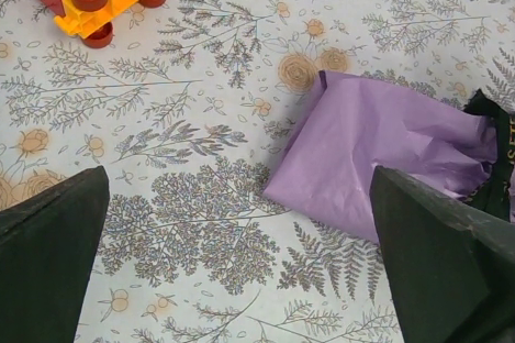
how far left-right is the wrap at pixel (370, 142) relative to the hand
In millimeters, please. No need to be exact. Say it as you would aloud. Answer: right one hundred five millimetres
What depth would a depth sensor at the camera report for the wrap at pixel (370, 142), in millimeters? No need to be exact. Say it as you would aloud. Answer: three hundred eighty-five millimetres
